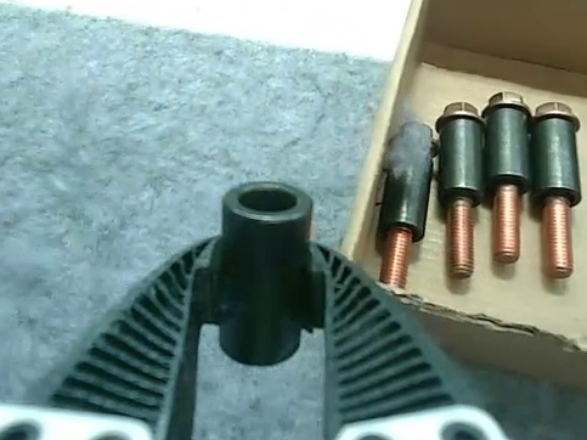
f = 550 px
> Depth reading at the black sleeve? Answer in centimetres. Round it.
11
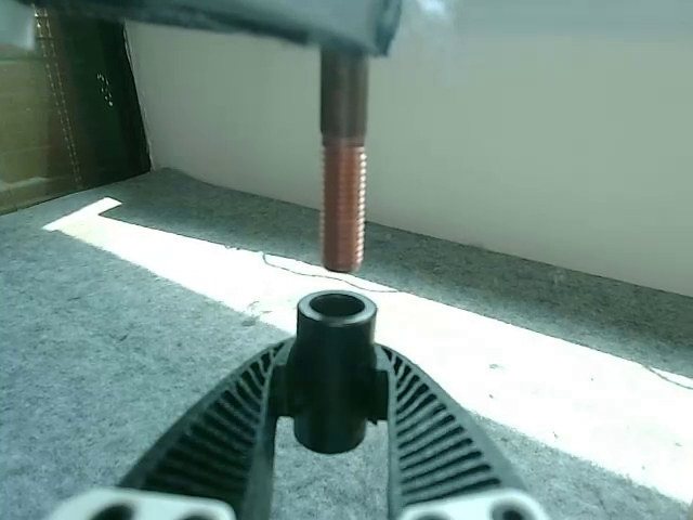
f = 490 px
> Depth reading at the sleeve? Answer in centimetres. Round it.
11
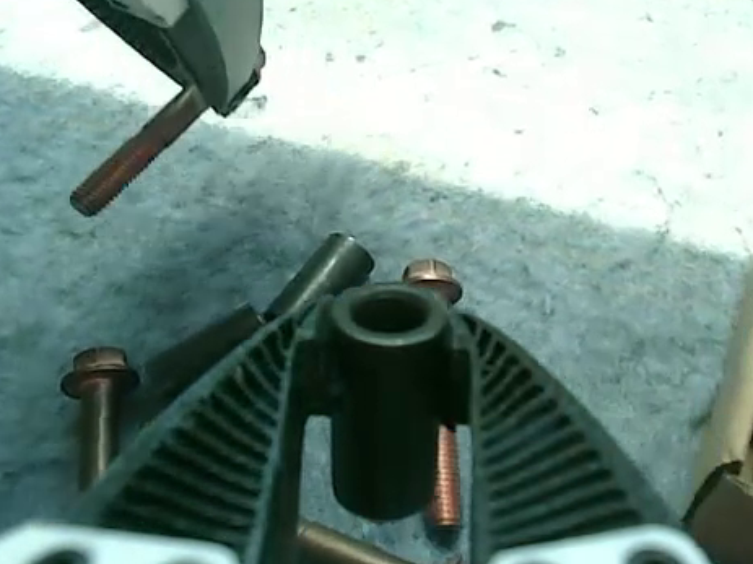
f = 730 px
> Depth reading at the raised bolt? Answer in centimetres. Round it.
21
